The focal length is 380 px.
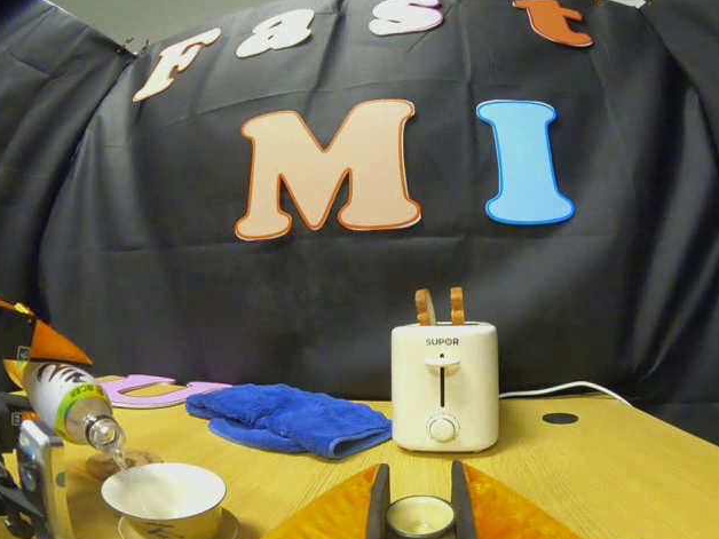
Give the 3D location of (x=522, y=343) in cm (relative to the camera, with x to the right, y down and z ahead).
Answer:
(29.2, 15.0, 59.6)

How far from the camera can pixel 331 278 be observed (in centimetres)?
71.6

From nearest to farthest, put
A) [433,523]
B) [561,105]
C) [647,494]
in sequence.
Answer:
[433,523]
[647,494]
[561,105]

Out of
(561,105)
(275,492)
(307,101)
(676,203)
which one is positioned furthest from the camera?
(307,101)

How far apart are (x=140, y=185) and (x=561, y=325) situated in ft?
3.670

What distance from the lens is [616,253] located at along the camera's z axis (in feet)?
1.800

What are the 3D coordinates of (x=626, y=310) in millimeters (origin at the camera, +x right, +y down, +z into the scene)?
(485, 75, 536)

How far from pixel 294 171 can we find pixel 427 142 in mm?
274

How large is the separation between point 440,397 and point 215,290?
60.2 cm

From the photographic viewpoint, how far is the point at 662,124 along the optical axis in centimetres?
53.0

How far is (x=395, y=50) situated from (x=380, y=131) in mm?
279

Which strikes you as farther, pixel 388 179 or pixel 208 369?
pixel 208 369

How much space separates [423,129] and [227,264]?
52.4cm

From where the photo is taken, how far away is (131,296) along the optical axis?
87.2cm

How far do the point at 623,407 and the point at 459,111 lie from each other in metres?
0.706

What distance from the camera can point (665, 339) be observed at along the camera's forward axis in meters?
0.494

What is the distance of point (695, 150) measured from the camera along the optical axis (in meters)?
0.496

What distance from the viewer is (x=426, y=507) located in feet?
0.343

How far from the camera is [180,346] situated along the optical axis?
2.704ft

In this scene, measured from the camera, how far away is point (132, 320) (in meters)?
0.867

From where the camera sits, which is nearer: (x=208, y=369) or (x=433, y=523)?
(x=433, y=523)

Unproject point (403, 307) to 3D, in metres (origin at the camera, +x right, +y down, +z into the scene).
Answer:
(0.082, 0.080, 0.679)

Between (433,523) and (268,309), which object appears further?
(268,309)
